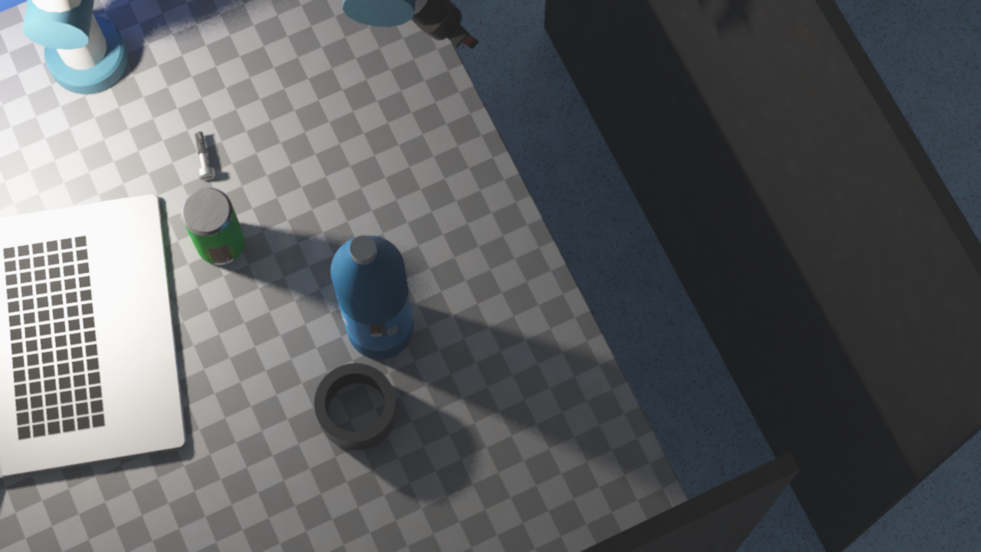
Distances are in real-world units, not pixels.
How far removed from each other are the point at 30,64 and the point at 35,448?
54.8 cm

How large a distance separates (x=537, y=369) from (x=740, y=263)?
596 mm

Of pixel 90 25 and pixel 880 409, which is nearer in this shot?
pixel 90 25

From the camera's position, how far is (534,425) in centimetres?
220.6

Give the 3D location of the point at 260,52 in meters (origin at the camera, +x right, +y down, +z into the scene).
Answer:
(-0.320, -0.310, 2.377)

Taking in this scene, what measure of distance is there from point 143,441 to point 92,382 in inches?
4.12

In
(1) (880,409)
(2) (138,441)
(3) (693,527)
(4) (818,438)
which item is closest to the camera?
(3) (693,527)

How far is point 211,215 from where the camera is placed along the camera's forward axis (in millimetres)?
2169

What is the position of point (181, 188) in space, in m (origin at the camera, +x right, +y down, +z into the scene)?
(-0.417, -0.117, 2.312)

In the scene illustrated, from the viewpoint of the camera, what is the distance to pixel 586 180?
3184 mm

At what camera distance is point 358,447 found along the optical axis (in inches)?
85.81

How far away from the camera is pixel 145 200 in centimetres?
229.4

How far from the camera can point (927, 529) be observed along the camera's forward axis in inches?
117.06

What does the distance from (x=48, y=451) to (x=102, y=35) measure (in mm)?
567

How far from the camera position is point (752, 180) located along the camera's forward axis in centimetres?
246.7

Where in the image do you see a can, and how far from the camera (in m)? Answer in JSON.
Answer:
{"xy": [213, 225], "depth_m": 2.165}

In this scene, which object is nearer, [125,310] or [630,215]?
[125,310]

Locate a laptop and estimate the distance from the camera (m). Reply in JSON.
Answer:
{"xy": [86, 338], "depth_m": 2.232}

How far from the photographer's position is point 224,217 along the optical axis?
216.9cm
